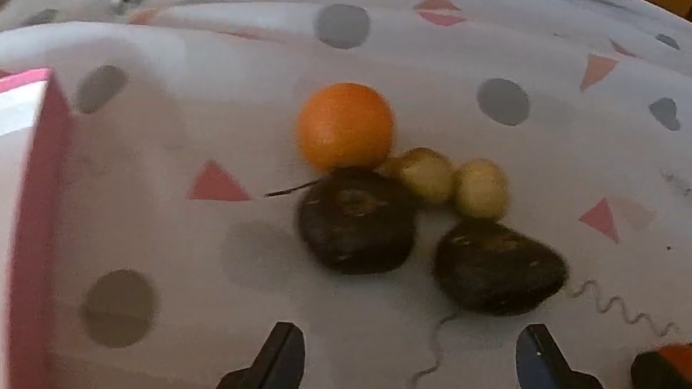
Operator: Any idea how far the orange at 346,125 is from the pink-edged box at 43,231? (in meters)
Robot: ~0.128 meters
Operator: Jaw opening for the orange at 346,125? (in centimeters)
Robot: I'd put it at 3.9 centimeters.
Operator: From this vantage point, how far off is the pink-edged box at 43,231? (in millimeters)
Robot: 125 millimeters or so.
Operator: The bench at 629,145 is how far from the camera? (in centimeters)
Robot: Maybe 24.8 centimeters.
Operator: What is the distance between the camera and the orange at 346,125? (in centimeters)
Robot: It's about 16.3 centimeters away.
